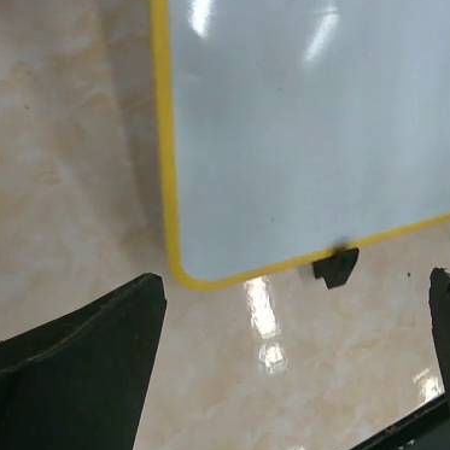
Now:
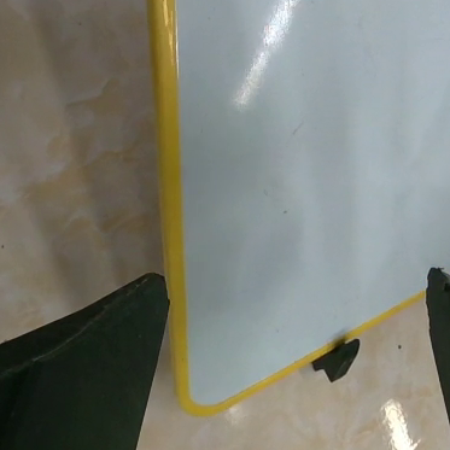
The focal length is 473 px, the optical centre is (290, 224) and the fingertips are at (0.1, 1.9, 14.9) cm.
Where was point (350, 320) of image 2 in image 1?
[352, 228]
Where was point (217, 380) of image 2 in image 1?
[209, 255]
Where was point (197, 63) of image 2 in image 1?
out of view
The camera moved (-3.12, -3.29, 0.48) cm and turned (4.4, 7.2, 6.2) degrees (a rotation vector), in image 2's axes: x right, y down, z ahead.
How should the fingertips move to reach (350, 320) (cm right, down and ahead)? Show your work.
Same point in image 1: (352, 228)
Lens distortion: small
With the camera's turn undone = (352, 228) rotated by (-4.4, -7.2, -6.2) degrees = (294, 261)
Disparity in y = 261 − 320 = -59 px
Pixels from centre = 261 − 224 = 37 px
Depth = (focal length × move down − pixels from centre × move ahead) / disparity = (473 × (-3.29) − 37 × 0.48) / (-59) = (-1556.17 − 17.76) / (-59) = -1573.93 / (-59) = 26.7 cm
Right of the camera = (x − centre x) × depth / focal length = (350 − 290) × 26.7 / 473 = 3.4 cm
Down from the camera = (y − centre y) × depth / focal length = (320 − 224) × 26.7 / 473 = 5.4 cm
From the fingertips = (right, down, depth) − fingertips = (3.4, 5.4, 26.7) − (0.1, 1.9, 14.9) = (3.3, 3.5, 11.8) cm
Between the fingers? no
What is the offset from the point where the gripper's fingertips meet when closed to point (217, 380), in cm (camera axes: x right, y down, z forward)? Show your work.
Same point in image 1: (209, 255)
Lens distortion: small
With the camera's turn undone = (209, 255) rotated by (-4.4, -7.2, -6.2) degrees = (151, 305)
Disparity in y = 305 − 380 = -75 px
Pixels from centre = 305 − 224 = 81 px
Depth = (focal length × move down − pixels from centre × move ahead) / disparity = (473 × (-3.29) − 81 × 0.48) / (-75) = (-1556.17 − 38.88) / (-75) = -1595.05 / (-75) = 21.3 cm
Right of the camera = (x − centre x) × depth / focal length = (217 − 290) × 21.3 / 473 = -3.3 cm
Down from the camera = (y − centre y) × depth / focal length = (380 − 224) × 21.3 / 473 = 7.0 cm
From the fingertips = (right, down, depth) − fingertips = (-3.3, 7.0, 21.3) − (0.1, 1.9, 14.9) = (-3.4, 5.1, 6.4) cm
Between the fingers? no
